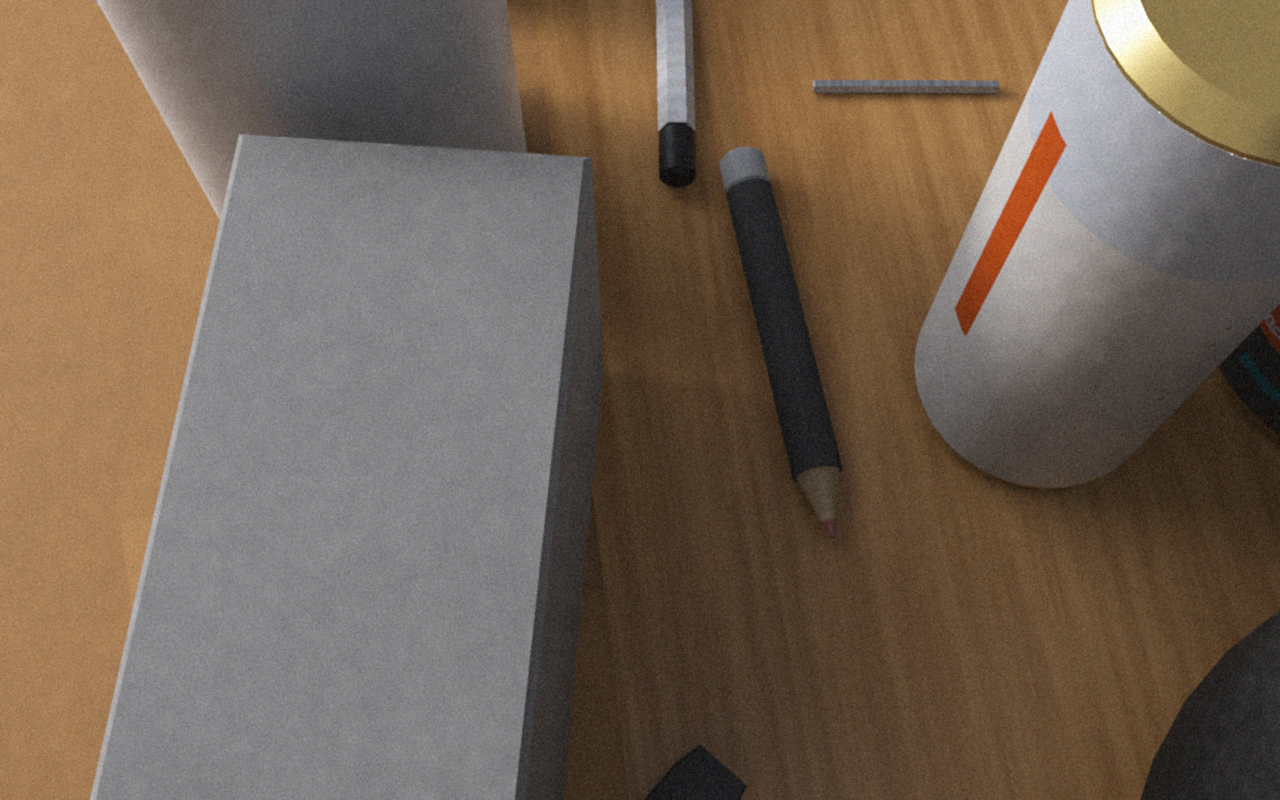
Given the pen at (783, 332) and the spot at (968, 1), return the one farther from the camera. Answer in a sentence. The spot at (968, 1) is further.
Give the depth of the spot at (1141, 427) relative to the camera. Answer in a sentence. It's roughly 25.9 cm from the lens.
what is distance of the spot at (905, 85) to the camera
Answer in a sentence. The camera is 32.8 cm from the spot at (905, 85).
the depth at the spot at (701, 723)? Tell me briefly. Depth: 27.2 cm.
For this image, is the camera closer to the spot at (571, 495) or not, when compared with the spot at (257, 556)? No.
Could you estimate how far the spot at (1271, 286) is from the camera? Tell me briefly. About 20.4 cm.
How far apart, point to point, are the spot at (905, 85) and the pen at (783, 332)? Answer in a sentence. The distance is about 7.8 cm.
